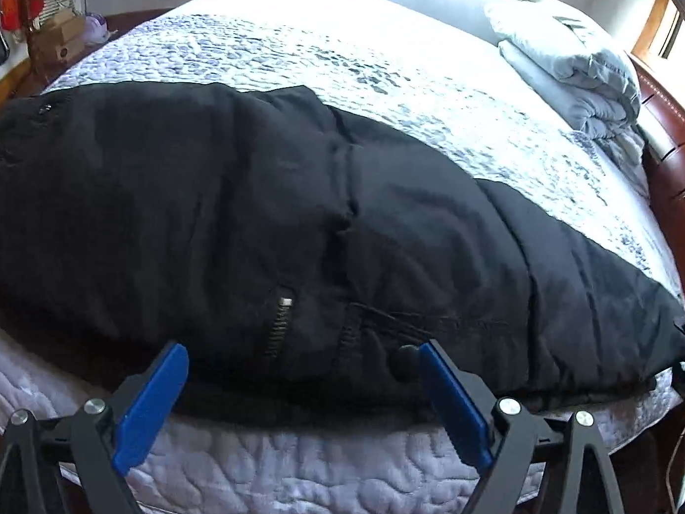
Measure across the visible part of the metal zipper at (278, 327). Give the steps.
True span ≈ 3.0 cm
Edge pixels: (269, 361), (287, 296)
Span in the image = √((287 - 269)² + (361 - 296)²) = 67 px
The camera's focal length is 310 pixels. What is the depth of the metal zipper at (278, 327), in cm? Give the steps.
Distance = focal length · true span / span in the image = 310 · 3.0 / 67 = 13.9 cm
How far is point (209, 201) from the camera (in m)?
0.135
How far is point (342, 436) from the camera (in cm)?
14.9
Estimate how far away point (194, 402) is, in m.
0.141
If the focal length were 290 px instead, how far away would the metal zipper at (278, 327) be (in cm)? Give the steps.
Distance = focal length · true span / span in the image = 290 · 3.0 / 67 = 13.0 cm
